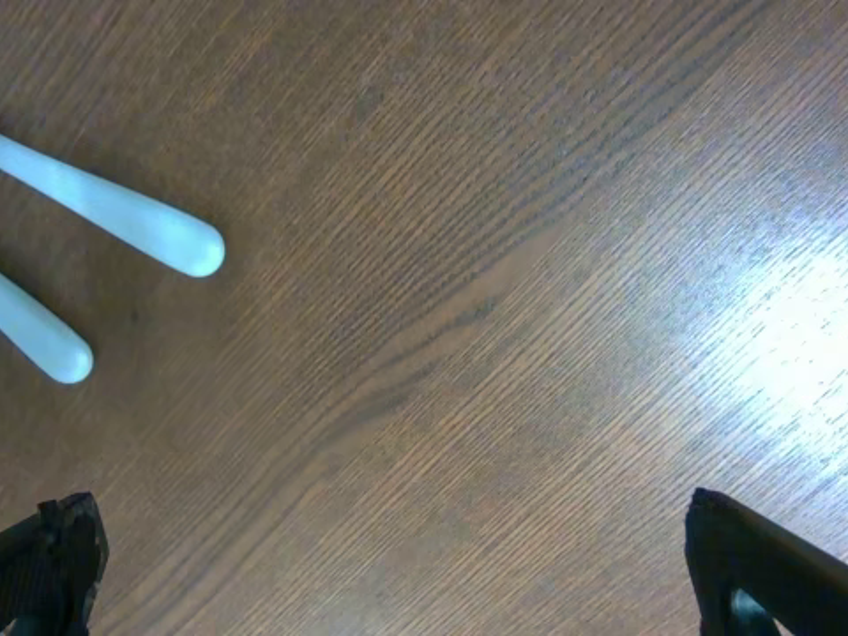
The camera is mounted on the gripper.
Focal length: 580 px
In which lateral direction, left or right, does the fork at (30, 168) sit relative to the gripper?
Left.
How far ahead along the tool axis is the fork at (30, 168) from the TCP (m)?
0.155 m.
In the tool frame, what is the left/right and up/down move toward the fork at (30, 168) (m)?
Left 0.138 m and up 0.031 m.
